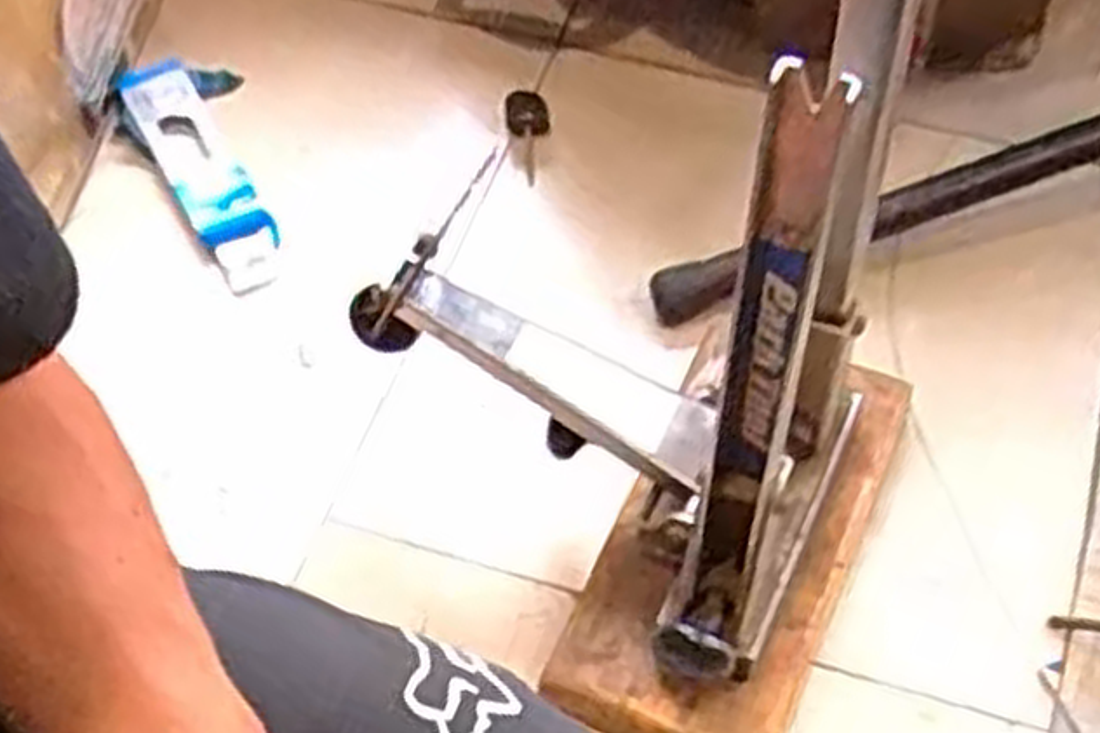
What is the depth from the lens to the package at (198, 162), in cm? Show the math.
Opposite edges: (148, 64), (259, 289)
Real size across the line of sight: about 24.5 cm
Size in pixels = sqrt((259 - 148)^2 + (289 - 64)^2) = 251 px
Focal length: about 1340 px
Depth = focal length * real size / size in pixels = 1340 * 24.5 / 251 = 130.8 cm
